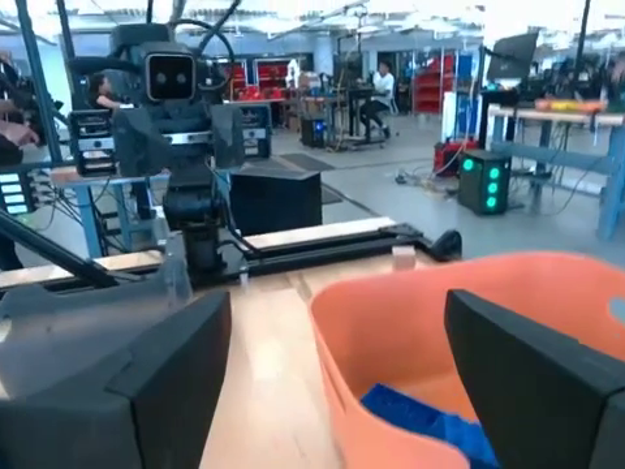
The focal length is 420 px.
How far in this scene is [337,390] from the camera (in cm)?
26.8

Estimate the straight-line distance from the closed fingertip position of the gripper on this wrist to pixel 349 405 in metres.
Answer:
0.154

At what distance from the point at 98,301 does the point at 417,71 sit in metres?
5.393

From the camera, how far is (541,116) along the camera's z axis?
10.847 feet

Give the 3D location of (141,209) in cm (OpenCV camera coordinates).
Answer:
(-111.1, -16.6, 270.5)

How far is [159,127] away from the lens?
388mm

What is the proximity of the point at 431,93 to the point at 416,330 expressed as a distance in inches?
213.89

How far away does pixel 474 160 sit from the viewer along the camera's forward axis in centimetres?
360.4

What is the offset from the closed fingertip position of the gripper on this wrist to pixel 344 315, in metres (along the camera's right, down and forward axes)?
(0.019, 0.053, 0.261)

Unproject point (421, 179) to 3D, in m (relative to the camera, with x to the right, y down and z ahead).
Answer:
(1.172, -0.599, 4.556)

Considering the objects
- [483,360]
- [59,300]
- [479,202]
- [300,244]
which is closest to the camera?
[483,360]

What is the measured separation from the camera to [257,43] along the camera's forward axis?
498.8 cm

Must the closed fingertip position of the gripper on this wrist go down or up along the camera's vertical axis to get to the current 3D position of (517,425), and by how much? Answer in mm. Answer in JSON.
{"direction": "down", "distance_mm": 17}

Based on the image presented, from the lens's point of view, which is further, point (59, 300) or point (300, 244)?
point (300, 244)

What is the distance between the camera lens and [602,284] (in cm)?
37.7

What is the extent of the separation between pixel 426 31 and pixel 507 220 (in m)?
2.842

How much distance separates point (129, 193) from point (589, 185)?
3.482m

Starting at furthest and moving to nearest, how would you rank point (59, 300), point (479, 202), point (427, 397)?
point (479, 202) → point (59, 300) → point (427, 397)

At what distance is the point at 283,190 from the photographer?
254.9 centimetres

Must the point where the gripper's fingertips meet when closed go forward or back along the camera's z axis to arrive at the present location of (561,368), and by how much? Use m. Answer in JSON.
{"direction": "back", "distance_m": 0.043}

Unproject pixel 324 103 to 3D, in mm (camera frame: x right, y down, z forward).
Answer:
(157, -1684, 5399)

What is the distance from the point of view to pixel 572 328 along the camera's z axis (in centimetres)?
39.9

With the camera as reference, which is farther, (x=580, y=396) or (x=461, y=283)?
(x=461, y=283)

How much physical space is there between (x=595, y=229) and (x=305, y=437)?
3539 mm

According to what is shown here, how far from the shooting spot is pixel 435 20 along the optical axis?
16.195 feet

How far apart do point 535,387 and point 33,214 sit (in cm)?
211.0

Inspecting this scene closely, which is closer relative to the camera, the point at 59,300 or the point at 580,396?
the point at 580,396
